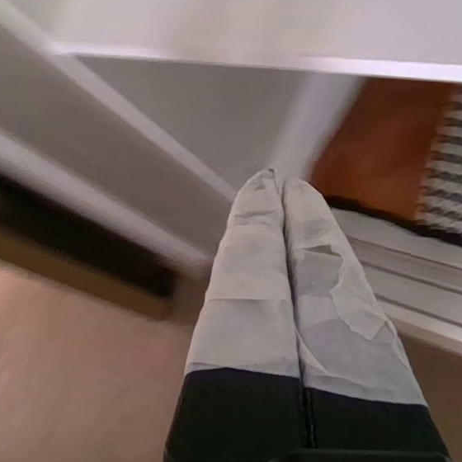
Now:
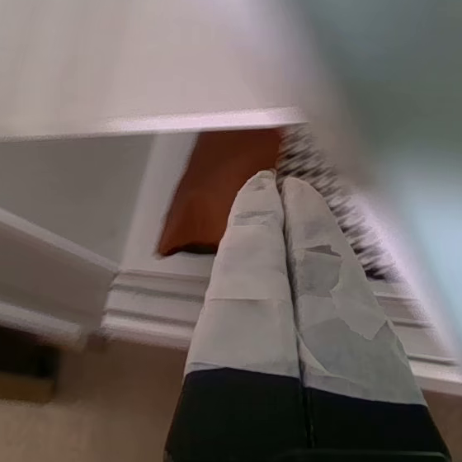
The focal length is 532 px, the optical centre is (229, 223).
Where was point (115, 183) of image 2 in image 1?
[261, 124]
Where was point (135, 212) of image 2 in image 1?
[274, 156]
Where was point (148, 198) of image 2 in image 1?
[289, 144]
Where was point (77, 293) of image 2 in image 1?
[209, 223]
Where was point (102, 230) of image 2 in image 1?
[242, 168]
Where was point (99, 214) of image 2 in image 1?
[242, 151]
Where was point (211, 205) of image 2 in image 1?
[361, 159]
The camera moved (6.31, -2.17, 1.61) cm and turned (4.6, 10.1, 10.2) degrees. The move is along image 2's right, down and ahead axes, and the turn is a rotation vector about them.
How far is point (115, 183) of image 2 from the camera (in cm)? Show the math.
In image 1: (261, 124)
Lens distortion: small
Corrected for the turn = (261, 124) rotated by (-4.6, -10.1, -10.2) degrees = (153, 171)
Disparity in x = 153 - 115 = 38 px
Pixels from centre = 153 - 229 = -76 px
Depth = (focal length · move right - pixels from centre · move ahead) / disparity = (532 · 6.31 - (-76) · 1.61) / 38 = (3356.92 - (-122.36)) / 38 = 3479.28 / 38 = 91.6 cm
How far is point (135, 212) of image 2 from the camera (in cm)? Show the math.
In image 1: (274, 156)
Lens distortion: small
Corrected for the turn = (274, 156) rotated by (-4.6, -10.1, -10.2) degrees = (172, 200)
Disparity in x = 172 - 135 = 37 px
Pixels from centre = 172 - 229 = -57 px
Depth = (focal length · move right - pixels from centre · move ahead) / disparity = (532 · 6.31 - (-57) · 1.61) / 37 = (3356.92 - (-91.77)) / 37 = 3448.69 / 37 = 93.2 cm
